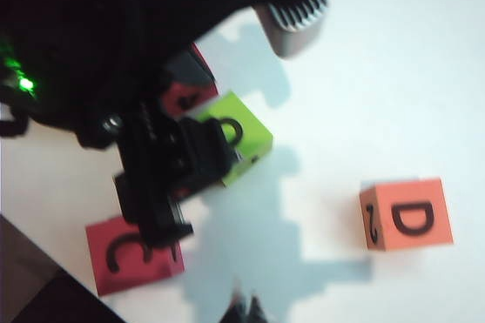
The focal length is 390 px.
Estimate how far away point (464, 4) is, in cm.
39.2
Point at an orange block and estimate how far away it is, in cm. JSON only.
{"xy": [405, 215], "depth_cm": 29.3}
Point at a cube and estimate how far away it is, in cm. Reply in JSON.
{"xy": [124, 263], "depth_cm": 27.6}
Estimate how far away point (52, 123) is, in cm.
16.0
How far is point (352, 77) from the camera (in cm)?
36.9
